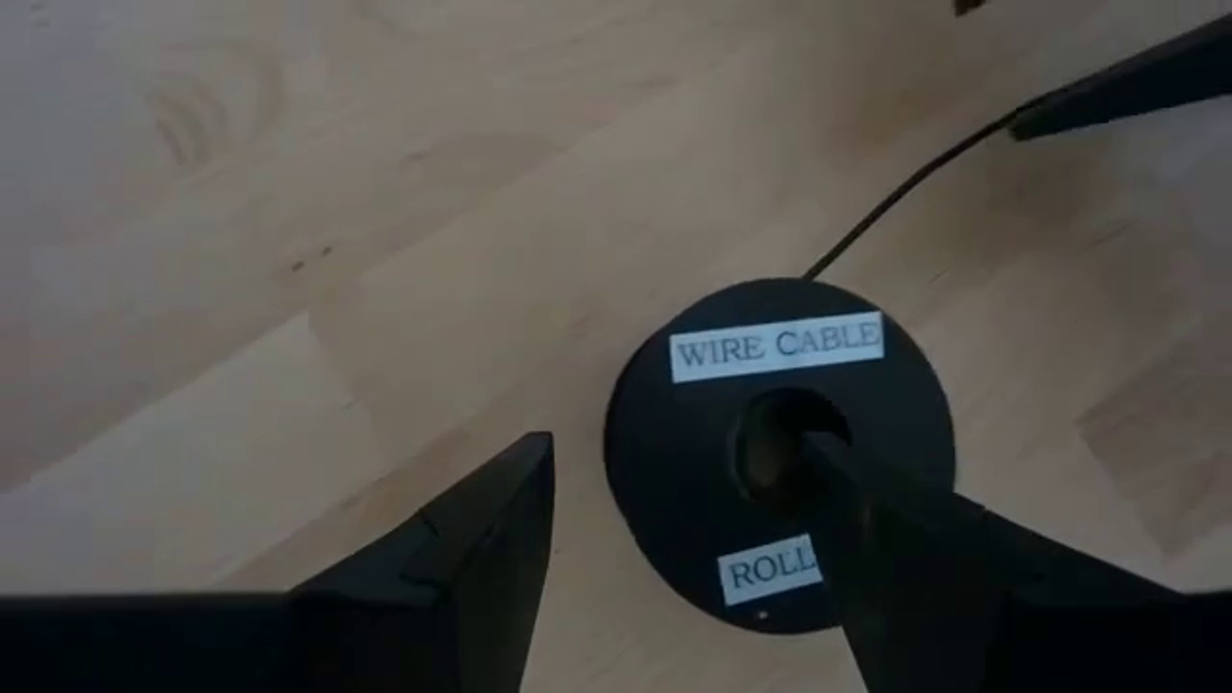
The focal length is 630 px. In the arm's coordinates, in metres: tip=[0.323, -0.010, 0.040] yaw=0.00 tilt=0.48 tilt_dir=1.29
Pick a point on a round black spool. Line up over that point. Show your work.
Round black spool: pixel (695, 489)
Spot straight below the gripper: (668, 458)
Error right in the picture ≈ 0.005 m
Error up in the picture ≈ -0.006 m
Picture right, in the arm's axes = (cos(yaw), sin(yaw)) = (cos(0.00), sin(0.00)) = (1.000, 0.000)
Picture up, in the arm's axes = (-sin(yaw), cos(yaw)) = (0.000, 1.000)
Move = error right * picture right + error up * picture up = 0.005 * (1.000, 0.000) + (-0.006) * (0.000, 1.000) = (0.005, -0.006) m
New position = tip + move = (0.323, -0.010) + (0.005, -0.006) = (0.328, -0.016) m
Distance to move = sqrt(0.005^2 + (-0.006)^2) = 0.008 m
Lined up to begin with (within 0.02 m)? 0.008 < 0.02, so yes
